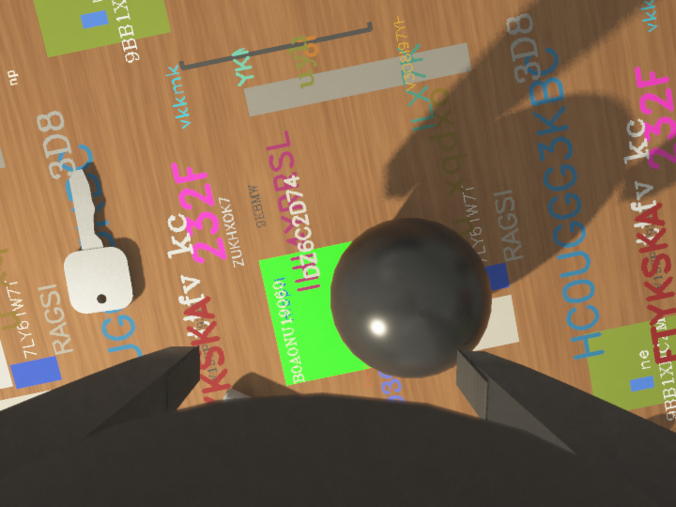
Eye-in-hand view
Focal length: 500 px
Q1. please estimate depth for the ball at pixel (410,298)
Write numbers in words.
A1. one hundred fifty-two millimetres

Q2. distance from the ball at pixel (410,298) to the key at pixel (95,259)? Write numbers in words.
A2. one hundred thirty millimetres

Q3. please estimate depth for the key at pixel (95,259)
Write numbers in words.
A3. two hundred two millimetres

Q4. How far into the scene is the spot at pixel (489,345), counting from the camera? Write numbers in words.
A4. two hundred twelve millimetres

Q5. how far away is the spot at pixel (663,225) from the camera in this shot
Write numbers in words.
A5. two hundred nine millimetres

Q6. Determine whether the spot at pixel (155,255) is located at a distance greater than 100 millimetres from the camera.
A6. yes

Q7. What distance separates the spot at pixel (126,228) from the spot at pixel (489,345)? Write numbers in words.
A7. one hundred fifty-seven millimetres

